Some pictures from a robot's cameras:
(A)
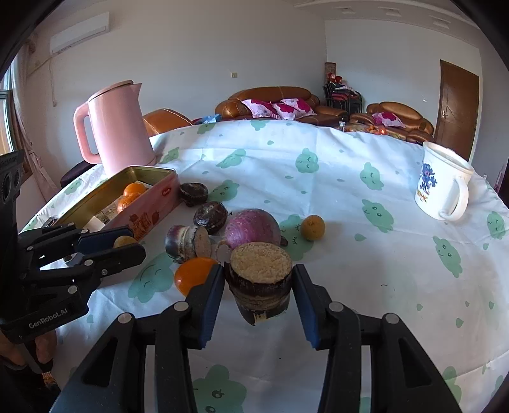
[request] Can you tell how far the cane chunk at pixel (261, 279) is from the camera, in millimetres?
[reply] Approximately 99 millimetres
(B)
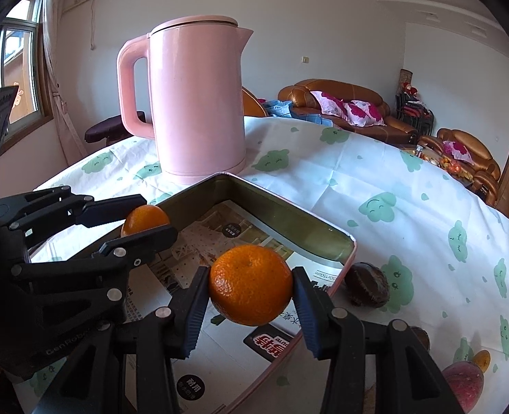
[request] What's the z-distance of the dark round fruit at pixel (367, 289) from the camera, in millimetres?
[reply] Approximately 129 millimetres
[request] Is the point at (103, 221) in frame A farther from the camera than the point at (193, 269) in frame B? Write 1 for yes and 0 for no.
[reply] 1
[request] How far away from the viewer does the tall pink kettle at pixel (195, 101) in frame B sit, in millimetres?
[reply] Approximately 227 millimetres
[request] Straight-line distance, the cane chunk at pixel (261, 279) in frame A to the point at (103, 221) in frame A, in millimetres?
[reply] Approximately 297 millimetres
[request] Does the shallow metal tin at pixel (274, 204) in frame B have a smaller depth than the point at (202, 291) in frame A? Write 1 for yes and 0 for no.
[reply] 0
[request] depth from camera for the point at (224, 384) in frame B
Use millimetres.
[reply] Approximately 97 millimetres
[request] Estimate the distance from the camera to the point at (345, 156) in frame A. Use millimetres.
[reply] Approximately 320 millimetres
